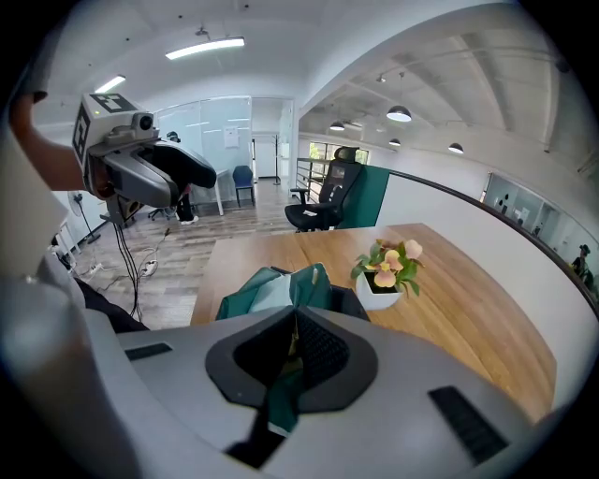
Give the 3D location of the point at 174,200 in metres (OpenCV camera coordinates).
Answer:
(-0.113, -0.032, 0.100)

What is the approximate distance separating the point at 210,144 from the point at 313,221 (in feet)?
10.029

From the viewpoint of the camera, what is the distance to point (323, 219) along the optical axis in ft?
4.346

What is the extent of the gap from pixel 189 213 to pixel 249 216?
3.583ft

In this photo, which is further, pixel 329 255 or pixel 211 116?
pixel 211 116

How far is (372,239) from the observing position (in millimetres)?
489

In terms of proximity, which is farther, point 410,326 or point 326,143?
point 326,143

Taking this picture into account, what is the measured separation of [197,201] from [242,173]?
1.281 metres

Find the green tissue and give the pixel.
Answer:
(267, 293)

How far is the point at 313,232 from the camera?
0.503 m

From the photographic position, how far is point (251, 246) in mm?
413

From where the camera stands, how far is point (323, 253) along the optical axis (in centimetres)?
40.5

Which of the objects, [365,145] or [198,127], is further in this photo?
[365,145]

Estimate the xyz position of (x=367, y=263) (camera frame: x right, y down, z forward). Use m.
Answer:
(0.114, 0.047, 0.221)

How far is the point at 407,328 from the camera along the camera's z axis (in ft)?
0.687

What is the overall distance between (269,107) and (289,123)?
39.21 inches

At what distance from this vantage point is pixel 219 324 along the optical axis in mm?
64

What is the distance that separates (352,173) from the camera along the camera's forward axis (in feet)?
4.086
